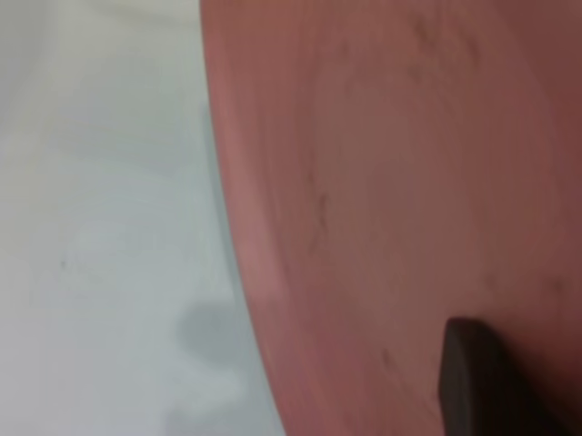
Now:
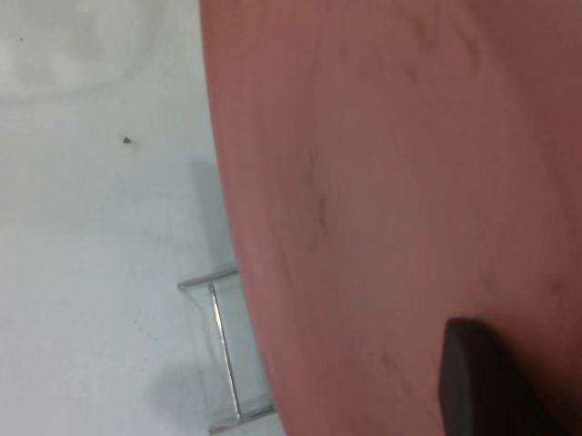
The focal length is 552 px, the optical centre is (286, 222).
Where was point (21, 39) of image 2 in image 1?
out of view
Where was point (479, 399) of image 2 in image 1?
on the gripper
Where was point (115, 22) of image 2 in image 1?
out of view
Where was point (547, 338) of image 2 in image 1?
on the gripper
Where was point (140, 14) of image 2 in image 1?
out of view
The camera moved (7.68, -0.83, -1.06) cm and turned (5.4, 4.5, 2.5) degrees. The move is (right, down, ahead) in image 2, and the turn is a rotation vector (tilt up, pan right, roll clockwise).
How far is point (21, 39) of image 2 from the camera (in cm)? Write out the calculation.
Same point in image 1: out of view, so can't triangulate
Depth ≈ 36.3 cm
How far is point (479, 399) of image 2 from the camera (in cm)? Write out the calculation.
Same point in image 1: it moves with the camera, so can't triangulate
Depth ≈ 9.3 cm
